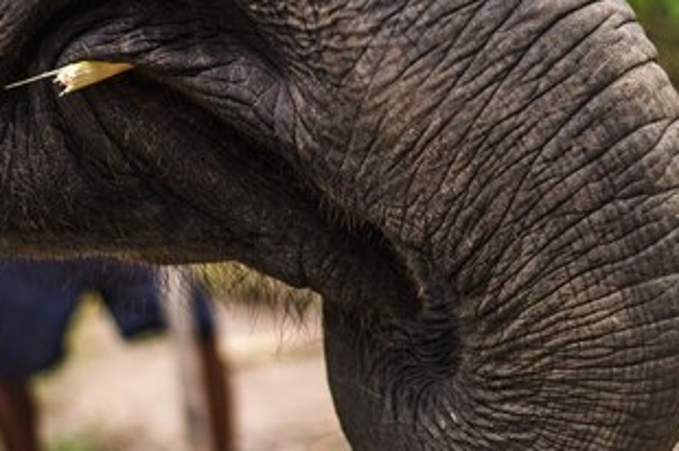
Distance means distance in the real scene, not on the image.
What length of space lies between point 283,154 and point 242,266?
9.1 inches

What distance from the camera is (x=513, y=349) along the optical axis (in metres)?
2.29

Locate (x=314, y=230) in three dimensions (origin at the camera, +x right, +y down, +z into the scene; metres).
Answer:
(-0.03, 0.01, 2.46)

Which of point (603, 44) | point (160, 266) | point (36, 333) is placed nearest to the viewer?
point (603, 44)

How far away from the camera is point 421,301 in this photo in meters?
2.41

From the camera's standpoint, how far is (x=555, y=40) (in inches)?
87.5

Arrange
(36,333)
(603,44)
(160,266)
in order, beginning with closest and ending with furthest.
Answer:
1. (603,44)
2. (160,266)
3. (36,333)

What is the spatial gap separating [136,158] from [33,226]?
153 millimetres

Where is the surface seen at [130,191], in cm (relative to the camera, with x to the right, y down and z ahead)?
(-22, -4, 251)

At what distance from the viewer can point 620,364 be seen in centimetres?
223

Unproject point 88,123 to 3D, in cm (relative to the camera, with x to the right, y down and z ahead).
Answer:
(-26, -11, 248)

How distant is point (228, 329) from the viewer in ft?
28.9

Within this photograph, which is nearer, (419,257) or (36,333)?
(419,257)

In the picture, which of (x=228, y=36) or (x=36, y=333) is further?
(x=36, y=333)

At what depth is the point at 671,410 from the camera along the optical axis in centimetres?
227

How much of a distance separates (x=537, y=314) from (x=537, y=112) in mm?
196

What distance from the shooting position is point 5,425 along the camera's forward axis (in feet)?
20.3

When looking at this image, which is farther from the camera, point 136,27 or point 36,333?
point 36,333

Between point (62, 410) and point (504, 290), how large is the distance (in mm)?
5956

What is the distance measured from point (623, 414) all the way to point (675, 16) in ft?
28.4

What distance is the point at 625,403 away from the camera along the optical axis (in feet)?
7.38

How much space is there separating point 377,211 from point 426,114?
0.40 feet

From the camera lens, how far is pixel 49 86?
2.48 m
